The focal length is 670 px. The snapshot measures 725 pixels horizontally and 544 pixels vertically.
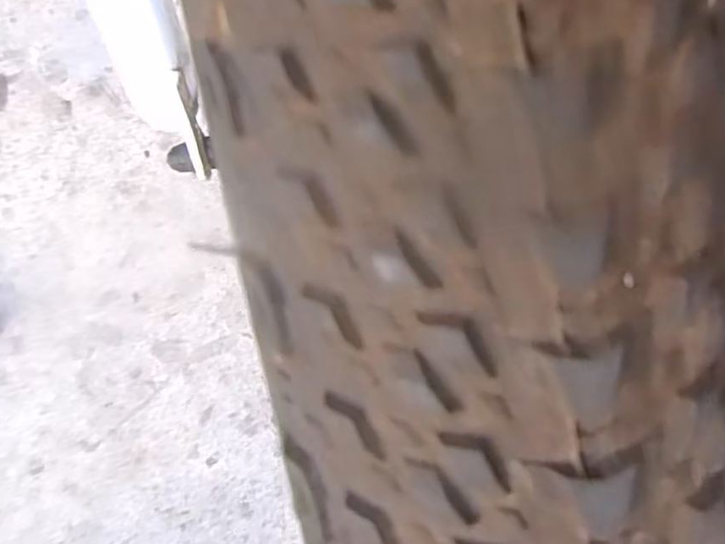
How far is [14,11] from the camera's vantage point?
0.707 meters

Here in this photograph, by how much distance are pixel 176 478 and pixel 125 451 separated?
2.27 inches

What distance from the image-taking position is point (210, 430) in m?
0.676

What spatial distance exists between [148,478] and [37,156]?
357 millimetres

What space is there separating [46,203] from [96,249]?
7.3 cm

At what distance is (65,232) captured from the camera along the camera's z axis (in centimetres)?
68.2

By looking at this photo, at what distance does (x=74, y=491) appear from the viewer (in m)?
0.660

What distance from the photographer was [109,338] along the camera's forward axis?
26.77 inches

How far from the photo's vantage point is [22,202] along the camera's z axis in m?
0.685

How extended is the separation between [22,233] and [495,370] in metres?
0.674

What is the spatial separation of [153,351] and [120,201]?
0.528 ft

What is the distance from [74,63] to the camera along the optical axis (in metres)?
0.706

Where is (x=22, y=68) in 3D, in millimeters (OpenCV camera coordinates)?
(-373, -224, 699)

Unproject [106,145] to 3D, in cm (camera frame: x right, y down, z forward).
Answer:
(-27.8, -13.8, 69.9)

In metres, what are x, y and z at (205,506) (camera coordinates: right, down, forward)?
(-0.158, 0.231, 0.669)

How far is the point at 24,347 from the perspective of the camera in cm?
67.0

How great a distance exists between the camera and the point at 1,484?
65.5cm

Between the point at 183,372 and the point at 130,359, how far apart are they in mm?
57
